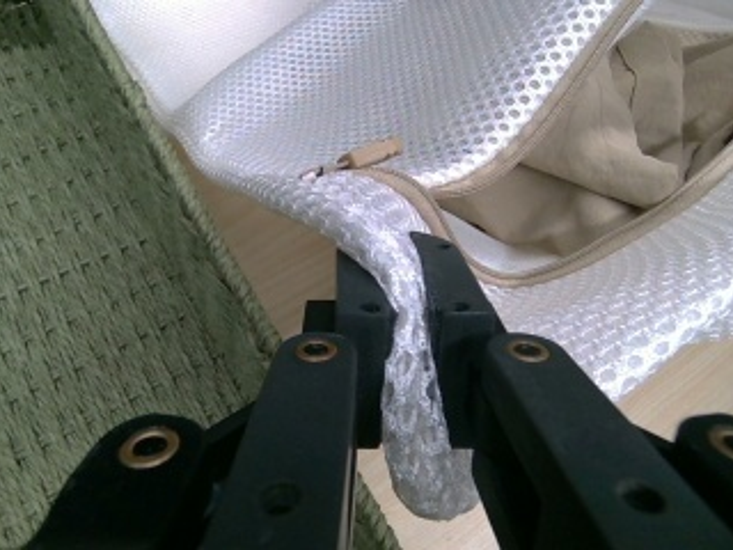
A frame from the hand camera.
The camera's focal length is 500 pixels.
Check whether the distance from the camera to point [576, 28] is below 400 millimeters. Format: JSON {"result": true}
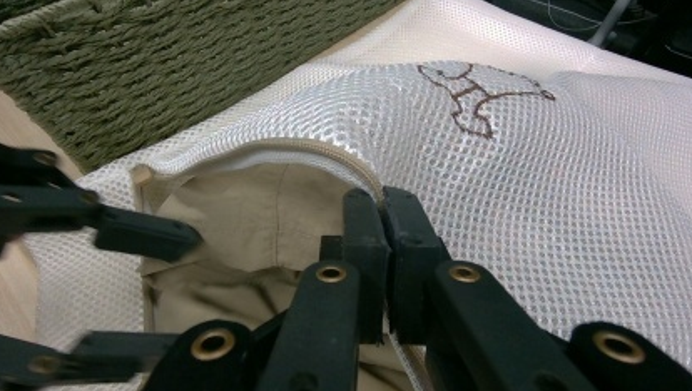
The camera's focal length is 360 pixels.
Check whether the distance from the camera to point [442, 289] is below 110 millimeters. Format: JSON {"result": true}
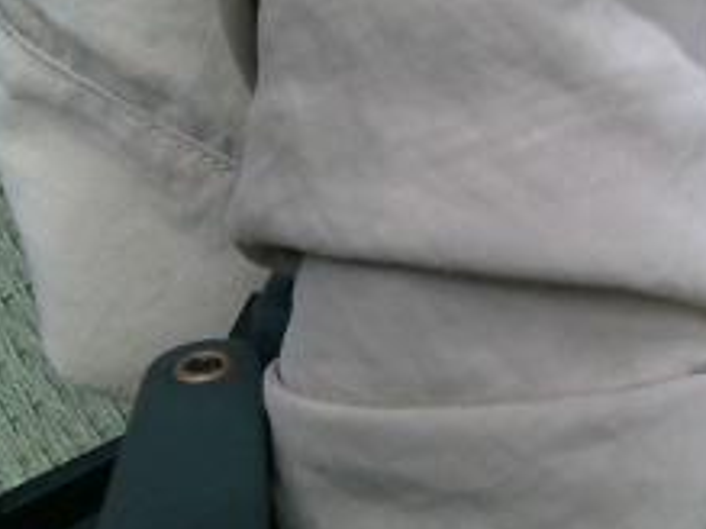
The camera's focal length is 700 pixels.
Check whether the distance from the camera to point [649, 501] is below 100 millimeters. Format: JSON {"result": true}
